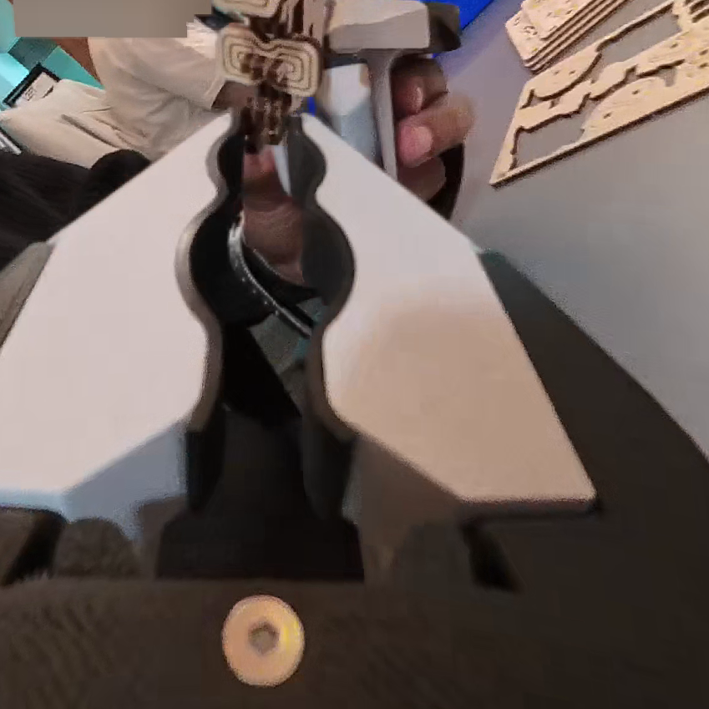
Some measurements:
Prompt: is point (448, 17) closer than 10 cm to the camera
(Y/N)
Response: N.

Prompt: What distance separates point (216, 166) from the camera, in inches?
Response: Roughly 4.2 in.

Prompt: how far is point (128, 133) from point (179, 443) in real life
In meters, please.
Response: Roughly 1.253 m.

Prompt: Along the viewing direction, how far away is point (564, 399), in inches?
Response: Roughly 3.2 in.

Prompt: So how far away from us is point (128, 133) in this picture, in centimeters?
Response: Roughly 117.4 cm.

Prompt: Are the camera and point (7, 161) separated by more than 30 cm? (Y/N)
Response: Y.

